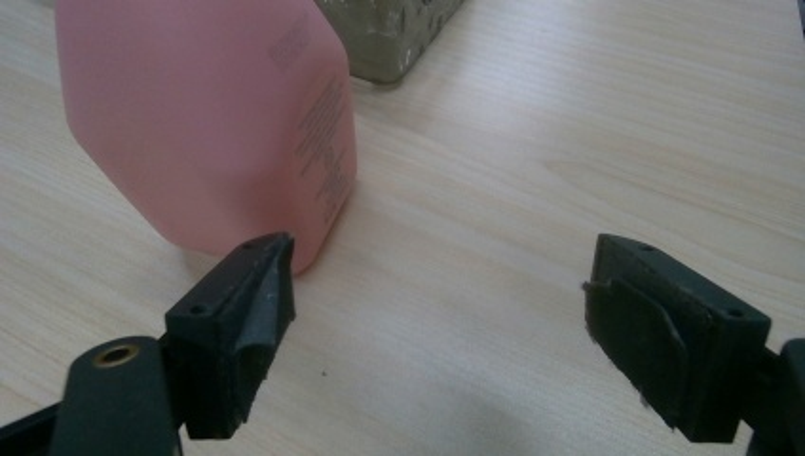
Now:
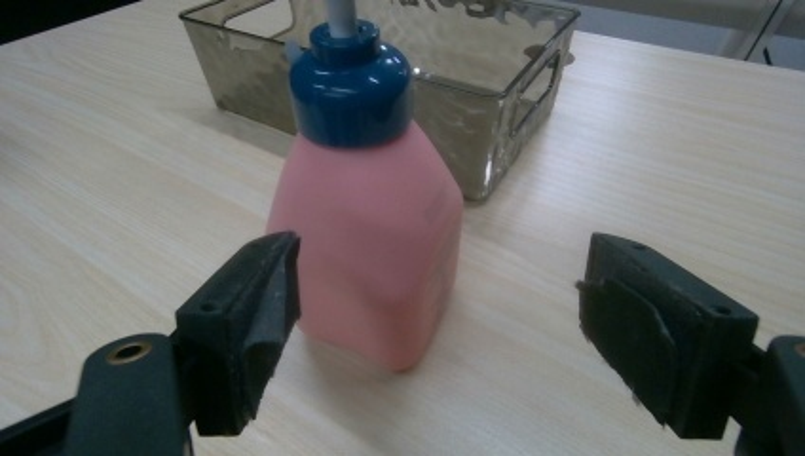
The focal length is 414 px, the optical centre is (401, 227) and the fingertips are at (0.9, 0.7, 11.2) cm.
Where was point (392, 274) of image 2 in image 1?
[236, 143]
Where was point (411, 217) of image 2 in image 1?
[250, 58]
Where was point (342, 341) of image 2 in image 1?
[214, 245]
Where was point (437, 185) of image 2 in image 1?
[290, 16]
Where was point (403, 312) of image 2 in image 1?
[264, 195]
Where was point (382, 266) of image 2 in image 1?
[221, 132]
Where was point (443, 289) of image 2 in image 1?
[333, 175]
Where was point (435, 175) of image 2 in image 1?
[287, 5]
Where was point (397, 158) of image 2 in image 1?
out of view
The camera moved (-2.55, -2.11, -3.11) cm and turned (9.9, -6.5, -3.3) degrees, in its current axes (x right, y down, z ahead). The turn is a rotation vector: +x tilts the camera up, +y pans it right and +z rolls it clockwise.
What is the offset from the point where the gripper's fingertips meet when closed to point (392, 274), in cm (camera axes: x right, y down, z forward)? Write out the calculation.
Match in image 1: (236, 143)
Lens distortion: small
With the camera's turn undone = (236, 143) rotated by (-9.9, 6.5, 3.3) degrees = (294, 210)
Parallax in x = 294 - 392 = -98 px
Pixels from centre = 294 - 401 = -107 px
Depth = (focal length * move right - pixels from centre * move ahead) / parallax = (414 * (-2.55) - (-107) * (-3.11)) / (-98) = (-1055.7 - 332.77) / (-98) = -1388.47 / (-98) = 14.2 cm
Right of the camera = (x - centre x) * depth / focal length = (392 - 401) * 14.2 / 414 = -0.3 cm
Down from the camera = (y - centre y) * depth / focal length = (274 - 227) * 14.2 / 414 = 1.6 cm
Offset = (right, down, depth) - fingertips = (-0.3, 1.6, 14.2) - (0.9, 0.7, 11.2) = (-1.2, 0.9, 3.0) cm
Is that point where the fingertips would close? no
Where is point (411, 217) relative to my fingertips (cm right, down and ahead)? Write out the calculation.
Match in image 1: (250, 58)
Lens distortion: small
With the camera's turn undone = (250, 58) rotated by (-9.9, 6.5, 3.3) degrees = (315, 134)
Parallax in x = 315 - 411 = -96 px
Pixels from centre = 315 - 401 = -86 px
Depth = (focal length * move right - pixels from centre * move ahead) / parallax = (414 * (-2.55) - (-86) * (-3.11)) / (-96) = (-1055.7 - 267.46) / (-96) = -1323.16 / (-96) = 13.8 cm
Right of the camera = (x - centre x) * depth / focal length = (411 - 401) * 13.8 / 414 = 0.3 cm
Down from the camera = (y - centre y) * depth / focal length = (217 - 227) * 13.8 / 414 = -0.3 cm
Offset = (right, down, depth) - fingertips = (0.3, -0.3, 13.8) - (0.9, 0.7, 11.2) = (-0.6, -1.0, 2.6) cm
Is that point where the fingertips would close? no
